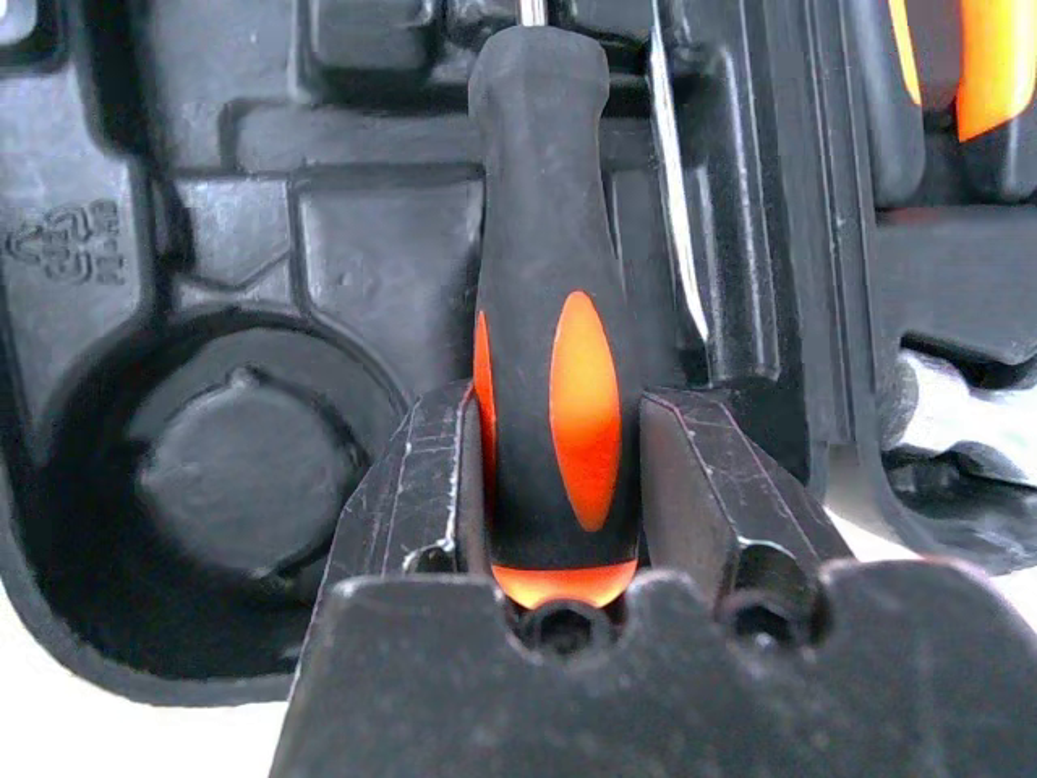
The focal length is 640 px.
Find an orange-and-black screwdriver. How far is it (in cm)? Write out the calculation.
Position in the image: (556, 373)
Opposite edges: (478, 305), (624, 301)
Size in pixels = √((624 - 478)² + (305 - 301)²) = 146 px
Real size ≈ 2.0 cm
Depth = focal length · real size / size in pixels = 640 · 2.0 / 146 = 8.8 cm
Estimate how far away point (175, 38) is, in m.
0.107
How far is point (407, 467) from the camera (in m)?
0.071
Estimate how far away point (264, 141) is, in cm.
10.9
